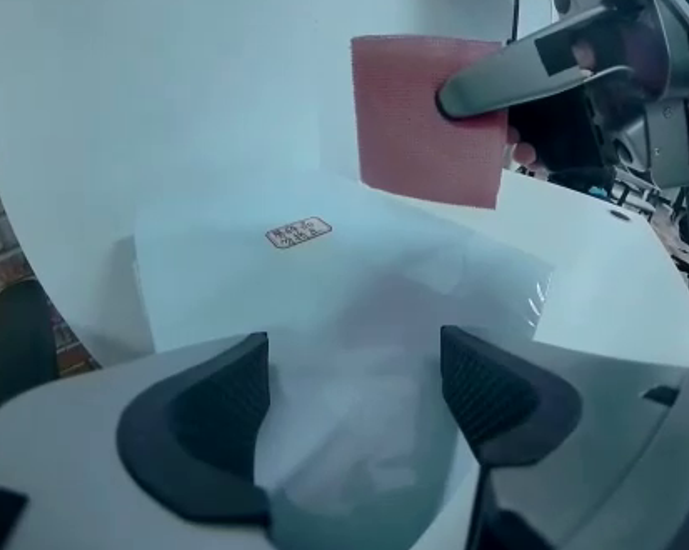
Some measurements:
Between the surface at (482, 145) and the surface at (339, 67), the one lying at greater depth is the surface at (339, 67).
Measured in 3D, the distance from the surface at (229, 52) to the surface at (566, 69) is 13 inches.
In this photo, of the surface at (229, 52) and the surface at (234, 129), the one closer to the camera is the surface at (229, 52).
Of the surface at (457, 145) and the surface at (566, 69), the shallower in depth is the surface at (566, 69).
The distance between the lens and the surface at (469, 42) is 3 inches.
